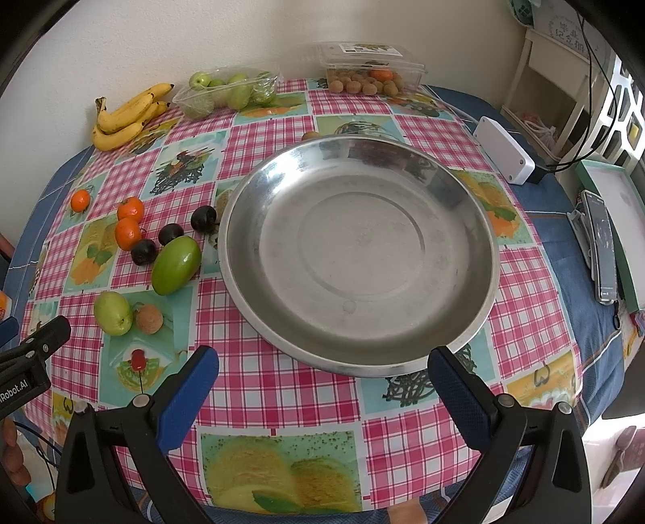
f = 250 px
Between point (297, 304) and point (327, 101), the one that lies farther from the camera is point (327, 101).
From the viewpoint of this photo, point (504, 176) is twenty-six centimetres away.
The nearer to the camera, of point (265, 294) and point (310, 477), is point (310, 477).
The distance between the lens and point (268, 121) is thirty-one centimetres.
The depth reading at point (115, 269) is twenty-one centimetres.
